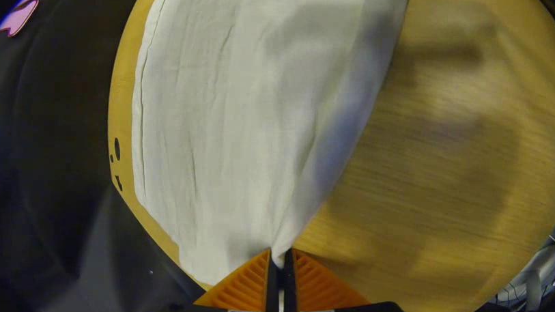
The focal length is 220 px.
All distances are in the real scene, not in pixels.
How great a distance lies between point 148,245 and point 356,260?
726 mm

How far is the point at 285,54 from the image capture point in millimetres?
112

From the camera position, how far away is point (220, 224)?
0.183m

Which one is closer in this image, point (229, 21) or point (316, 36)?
point (316, 36)

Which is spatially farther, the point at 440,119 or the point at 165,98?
the point at 165,98

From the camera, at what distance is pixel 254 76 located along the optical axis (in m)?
0.131

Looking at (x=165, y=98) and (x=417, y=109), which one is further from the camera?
(x=165, y=98)

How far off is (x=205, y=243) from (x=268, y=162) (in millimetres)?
146

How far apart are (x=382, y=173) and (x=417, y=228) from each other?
0.037 meters

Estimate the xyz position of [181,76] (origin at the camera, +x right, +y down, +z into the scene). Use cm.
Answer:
(-9.6, -8.9, 18.8)

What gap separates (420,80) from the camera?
0.243 ft

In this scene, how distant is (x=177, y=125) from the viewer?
20.3cm

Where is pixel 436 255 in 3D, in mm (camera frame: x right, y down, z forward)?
(82, 59, 79)

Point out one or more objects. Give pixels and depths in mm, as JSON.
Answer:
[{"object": "trousers", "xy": [256, 84], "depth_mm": 130}, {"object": "table", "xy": [448, 181], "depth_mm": 74}]

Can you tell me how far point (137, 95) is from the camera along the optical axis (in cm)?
26.8

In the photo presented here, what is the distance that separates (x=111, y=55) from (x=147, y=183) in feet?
1.483

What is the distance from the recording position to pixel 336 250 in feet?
0.382

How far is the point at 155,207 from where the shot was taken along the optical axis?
28.0cm
